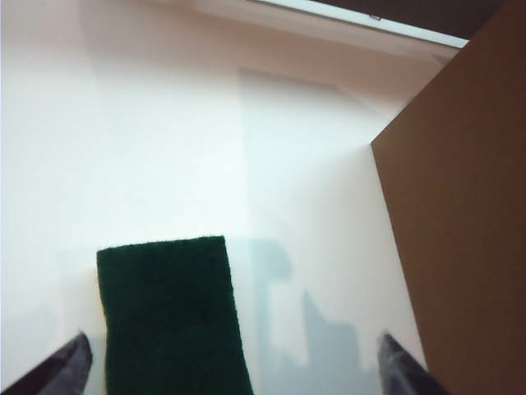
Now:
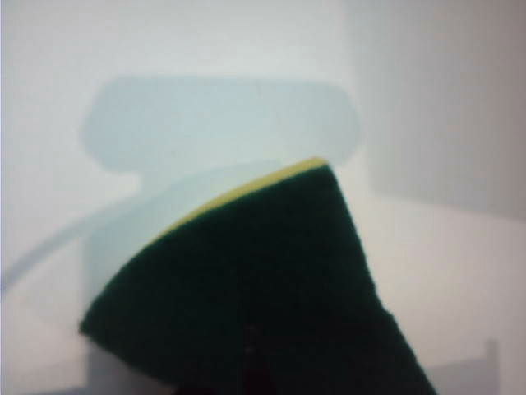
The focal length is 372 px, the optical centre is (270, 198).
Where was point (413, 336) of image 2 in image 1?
out of view
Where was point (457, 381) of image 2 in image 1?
out of view
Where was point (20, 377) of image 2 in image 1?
out of view
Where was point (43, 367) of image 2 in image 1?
out of view
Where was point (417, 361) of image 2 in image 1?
out of view
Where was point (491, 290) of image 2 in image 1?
out of view
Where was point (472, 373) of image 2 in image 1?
out of view
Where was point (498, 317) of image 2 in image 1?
out of view
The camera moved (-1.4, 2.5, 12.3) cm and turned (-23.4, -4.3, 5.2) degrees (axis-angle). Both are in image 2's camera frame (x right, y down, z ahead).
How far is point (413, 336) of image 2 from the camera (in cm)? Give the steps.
In image 1: out of view, so can't triangulate
Estimated depth ≈ 12.1 cm
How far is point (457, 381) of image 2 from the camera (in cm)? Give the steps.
In image 1: out of view, so can't triangulate
Estimated depth ≈ 12.5 cm
